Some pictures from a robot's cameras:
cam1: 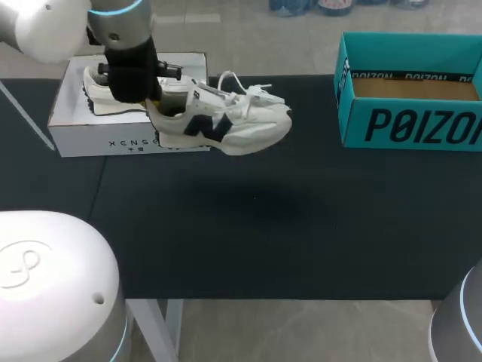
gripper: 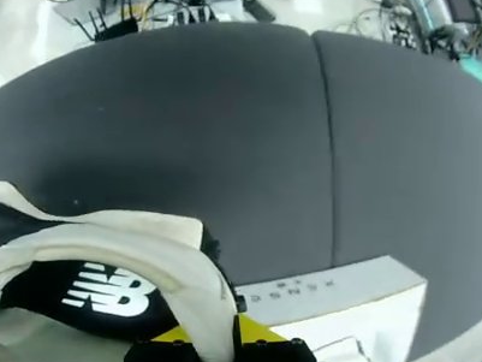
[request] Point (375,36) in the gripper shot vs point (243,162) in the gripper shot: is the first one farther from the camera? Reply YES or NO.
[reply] YES
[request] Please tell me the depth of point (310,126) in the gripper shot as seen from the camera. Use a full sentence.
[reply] Point (310,126) in the gripper shot has a depth from the camera of 34.1 cm.
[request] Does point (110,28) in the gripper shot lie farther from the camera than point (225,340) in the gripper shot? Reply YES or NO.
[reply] YES
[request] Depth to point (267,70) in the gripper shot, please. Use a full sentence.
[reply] By my estimate, point (267,70) in the gripper shot is 33.0 cm from the camera.
